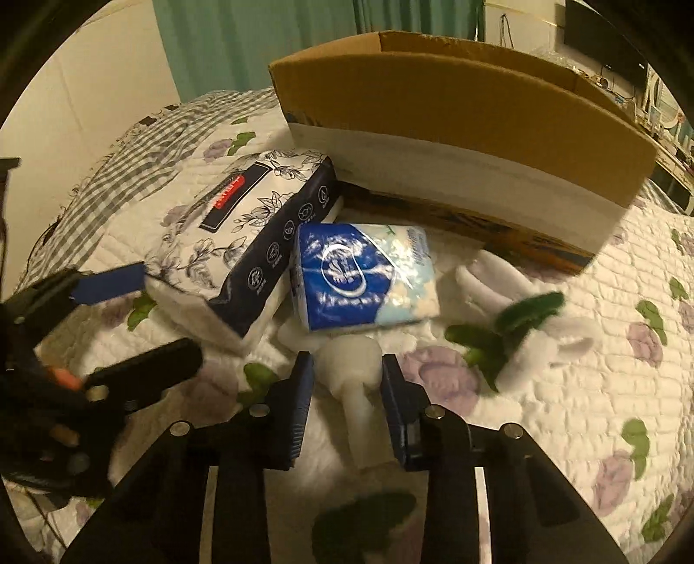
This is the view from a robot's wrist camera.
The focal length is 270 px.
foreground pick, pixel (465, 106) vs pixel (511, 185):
Pixel (465, 106)
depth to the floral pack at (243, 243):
11.0 centimeters
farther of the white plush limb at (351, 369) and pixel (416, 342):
Pixel (416, 342)
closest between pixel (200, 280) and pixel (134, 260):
Pixel (200, 280)
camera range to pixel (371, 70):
9.2 centimeters
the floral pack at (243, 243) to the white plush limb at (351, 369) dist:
7.1 centimeters
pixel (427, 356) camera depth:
13.0 centimeters
